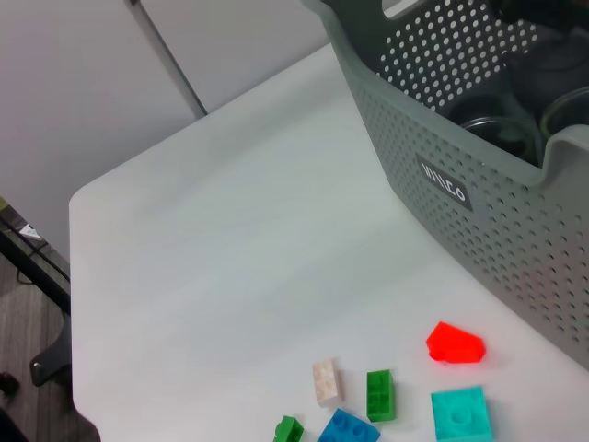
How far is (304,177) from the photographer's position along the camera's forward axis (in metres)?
0.58

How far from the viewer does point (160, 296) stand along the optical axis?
542mm

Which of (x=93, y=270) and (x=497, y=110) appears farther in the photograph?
(x=93, y=270)

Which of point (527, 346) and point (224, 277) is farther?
point (224, 277)

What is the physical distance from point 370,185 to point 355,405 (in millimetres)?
224

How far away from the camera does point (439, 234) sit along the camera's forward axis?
41.6cm

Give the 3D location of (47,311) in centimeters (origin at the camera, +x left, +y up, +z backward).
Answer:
(90.8, -31.4, -202.3)

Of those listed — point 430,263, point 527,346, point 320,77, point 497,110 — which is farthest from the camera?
point 320,77

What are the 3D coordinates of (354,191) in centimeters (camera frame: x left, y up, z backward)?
(-5.3, 3.2, -53.4)

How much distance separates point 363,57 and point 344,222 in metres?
0.14

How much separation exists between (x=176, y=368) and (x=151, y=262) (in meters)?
0.16

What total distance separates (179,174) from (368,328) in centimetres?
37.5

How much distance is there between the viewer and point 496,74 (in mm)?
543

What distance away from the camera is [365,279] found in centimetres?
44.8

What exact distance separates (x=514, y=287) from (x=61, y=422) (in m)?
1.55

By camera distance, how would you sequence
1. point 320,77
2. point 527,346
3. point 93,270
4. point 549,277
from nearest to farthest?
point 549,277 < point 527,346 < point 93,270 < point 320,77

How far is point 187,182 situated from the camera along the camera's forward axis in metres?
0.68

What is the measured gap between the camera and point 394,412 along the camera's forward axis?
13.90 inches

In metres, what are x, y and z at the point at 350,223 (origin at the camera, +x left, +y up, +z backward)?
(-0.045, 0.001, -0.503)

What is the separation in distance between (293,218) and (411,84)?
6.59 inches

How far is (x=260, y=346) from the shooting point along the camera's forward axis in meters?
0.44

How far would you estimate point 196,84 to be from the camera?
785 millimetres

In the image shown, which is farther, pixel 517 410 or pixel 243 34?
pixel 243 34
